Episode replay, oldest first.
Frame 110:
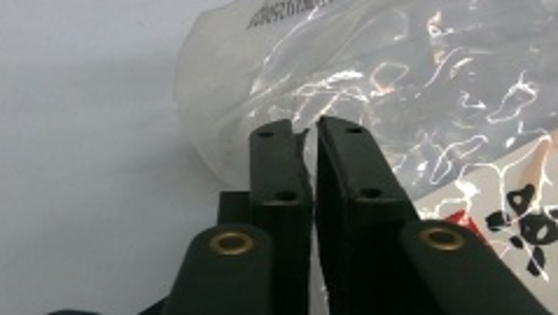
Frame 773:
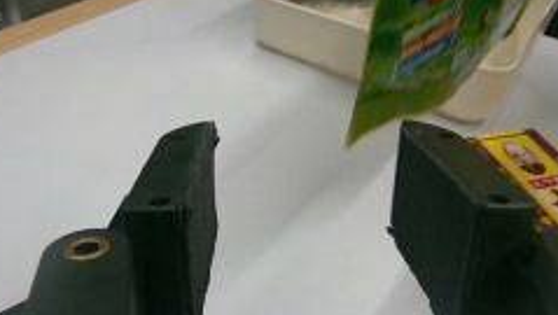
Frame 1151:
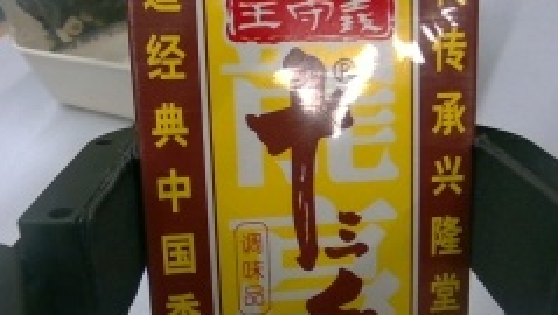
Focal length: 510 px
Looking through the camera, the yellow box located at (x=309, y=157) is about 3.4 inches away.
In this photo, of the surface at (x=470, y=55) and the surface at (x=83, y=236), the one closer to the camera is the surface at (x=83, y=236).
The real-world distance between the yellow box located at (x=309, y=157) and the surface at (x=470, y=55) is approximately 1.3 inches.
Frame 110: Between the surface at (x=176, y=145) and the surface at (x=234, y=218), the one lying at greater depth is the surface at (x=176, y=145).
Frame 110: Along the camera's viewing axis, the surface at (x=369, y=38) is 5.2 inches out.
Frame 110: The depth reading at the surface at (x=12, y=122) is 4.4 inches.
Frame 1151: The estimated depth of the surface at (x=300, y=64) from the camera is 3.4 inches.
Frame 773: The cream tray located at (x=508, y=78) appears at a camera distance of 14.0 inches.
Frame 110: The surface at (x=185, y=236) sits 4.3 inches from the camera.
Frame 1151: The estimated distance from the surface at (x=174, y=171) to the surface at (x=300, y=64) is 1.1 inches.
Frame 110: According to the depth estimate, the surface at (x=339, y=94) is 4.8 inches from the camera.
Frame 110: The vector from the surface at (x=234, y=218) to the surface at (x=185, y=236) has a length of 1.3 inches.
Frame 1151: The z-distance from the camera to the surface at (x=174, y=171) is 3.3 inches.
